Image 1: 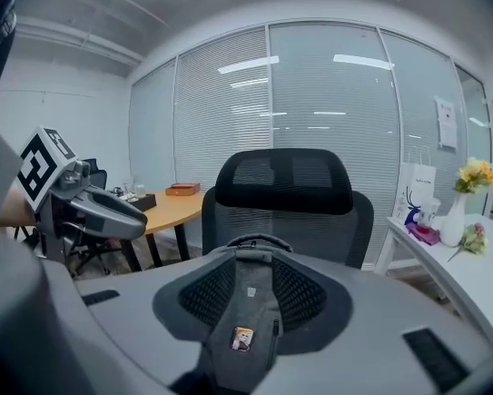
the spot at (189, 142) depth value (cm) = 133.7
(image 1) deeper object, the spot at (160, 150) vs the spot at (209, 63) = spot at (160, 150)
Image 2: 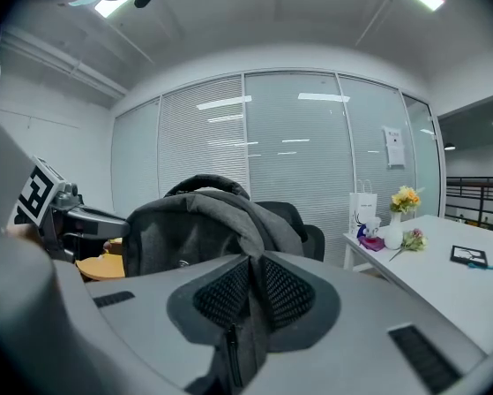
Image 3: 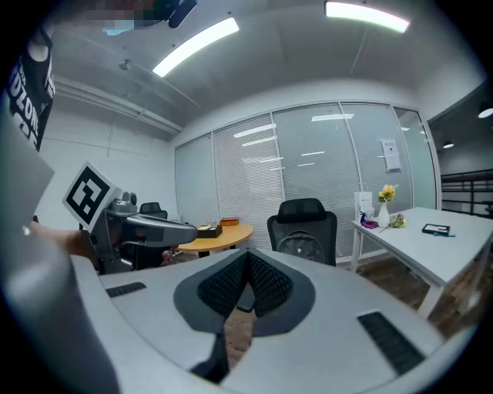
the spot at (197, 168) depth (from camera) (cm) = 217.7
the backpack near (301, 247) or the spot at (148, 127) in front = backpack near (301, 247)
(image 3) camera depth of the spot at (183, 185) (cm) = 229.9
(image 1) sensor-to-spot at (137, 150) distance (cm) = 169.9
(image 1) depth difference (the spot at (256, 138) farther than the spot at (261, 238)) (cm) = 78.7
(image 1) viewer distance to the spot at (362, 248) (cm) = 29.3
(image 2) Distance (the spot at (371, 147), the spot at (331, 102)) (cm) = 68.7
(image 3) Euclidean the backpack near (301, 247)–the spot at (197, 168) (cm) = 220.3
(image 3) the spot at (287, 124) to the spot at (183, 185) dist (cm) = 229.9
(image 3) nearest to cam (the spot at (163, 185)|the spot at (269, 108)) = spot at (269, 108)
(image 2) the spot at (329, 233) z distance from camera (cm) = 123.6
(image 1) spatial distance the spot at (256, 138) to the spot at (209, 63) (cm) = 103.5
